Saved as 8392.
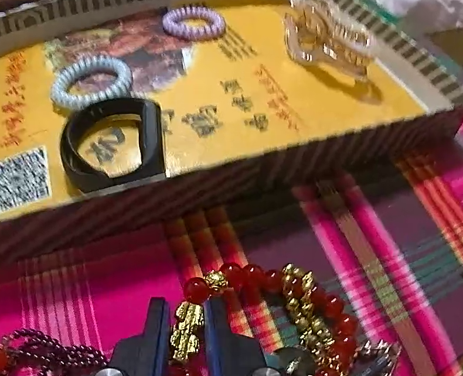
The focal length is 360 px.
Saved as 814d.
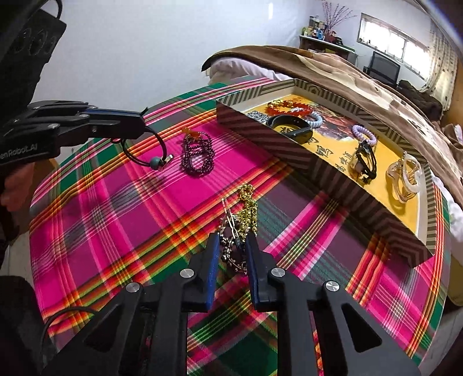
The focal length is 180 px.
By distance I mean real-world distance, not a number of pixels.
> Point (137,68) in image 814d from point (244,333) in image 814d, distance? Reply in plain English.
In the real scene, point (137,68) in image 814d and point (244,333) in image 814d are separated by 139cm, point to point.
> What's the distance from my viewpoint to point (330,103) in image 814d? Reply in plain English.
Relative to the camera, point (330,103) in image 814d sits at a depth of 28cm.
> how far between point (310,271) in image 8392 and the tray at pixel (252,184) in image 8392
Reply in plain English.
As the crow flies, point (310,271) in image 8392 to the tray at pixel (252,184) in image 8392 is 5cm.
